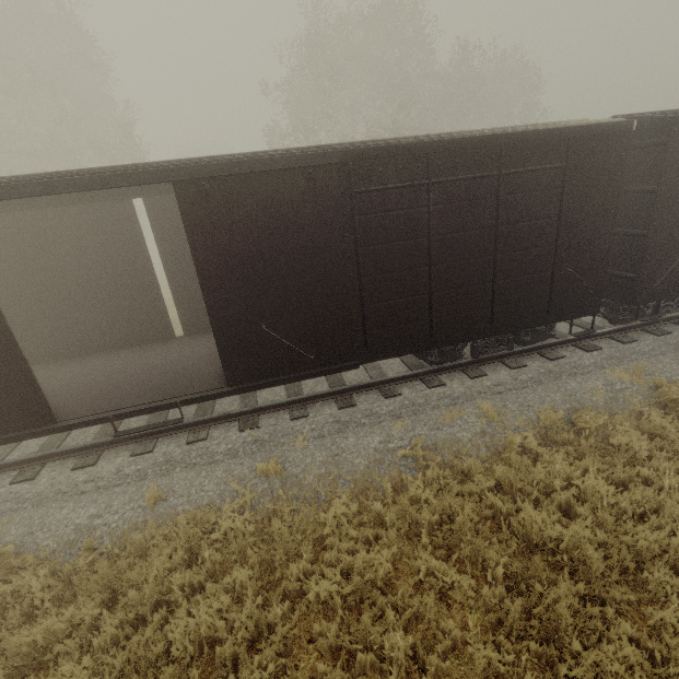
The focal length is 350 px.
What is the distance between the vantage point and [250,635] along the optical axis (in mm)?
4152

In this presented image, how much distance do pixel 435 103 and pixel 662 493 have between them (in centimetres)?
2742

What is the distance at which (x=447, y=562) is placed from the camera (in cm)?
488

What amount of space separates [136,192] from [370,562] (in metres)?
8.29

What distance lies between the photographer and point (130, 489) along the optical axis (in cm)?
616

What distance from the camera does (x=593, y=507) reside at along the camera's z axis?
5.18m

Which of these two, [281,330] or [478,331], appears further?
[478,331]

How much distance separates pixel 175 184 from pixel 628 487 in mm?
8396

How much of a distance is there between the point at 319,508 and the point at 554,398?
5.21 meters

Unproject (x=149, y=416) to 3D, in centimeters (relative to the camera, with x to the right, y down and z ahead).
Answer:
(-440, 177, 807)

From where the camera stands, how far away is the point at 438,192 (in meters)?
5.92

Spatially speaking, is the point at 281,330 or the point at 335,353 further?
the point at 335,353

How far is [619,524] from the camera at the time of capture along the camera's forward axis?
15.6 feet

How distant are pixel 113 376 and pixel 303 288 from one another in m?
4.60

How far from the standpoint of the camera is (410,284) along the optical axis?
21.0ft

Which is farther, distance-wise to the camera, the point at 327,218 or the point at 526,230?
the point at 526,230

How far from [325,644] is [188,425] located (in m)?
4.80

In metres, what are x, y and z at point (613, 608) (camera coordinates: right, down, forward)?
(3.22, 3.16, 4.11)

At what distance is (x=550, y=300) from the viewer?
7189 millimetres

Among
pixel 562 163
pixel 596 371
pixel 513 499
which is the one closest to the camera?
pixel 513 499

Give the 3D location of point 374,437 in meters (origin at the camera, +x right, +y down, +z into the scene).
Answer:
(0.67, 1.88, 6.69)

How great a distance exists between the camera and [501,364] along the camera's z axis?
331 inches

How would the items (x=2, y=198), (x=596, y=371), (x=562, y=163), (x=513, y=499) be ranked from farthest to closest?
1. (x=596, y=371)
2. (x=562, y=163)
3. (x=513, y=499)
4. (x=2, y=198)
